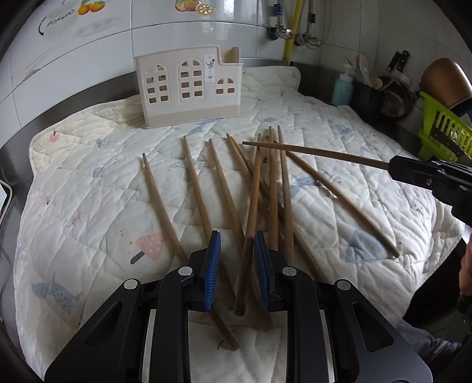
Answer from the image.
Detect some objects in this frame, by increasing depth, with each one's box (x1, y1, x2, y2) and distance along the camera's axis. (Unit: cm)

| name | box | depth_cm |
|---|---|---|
| beige plastic basket | [135, 46, 242, 127] | 26.8 |
| teal pump bottle | [331, 64, 354, 106] | 45.1 |

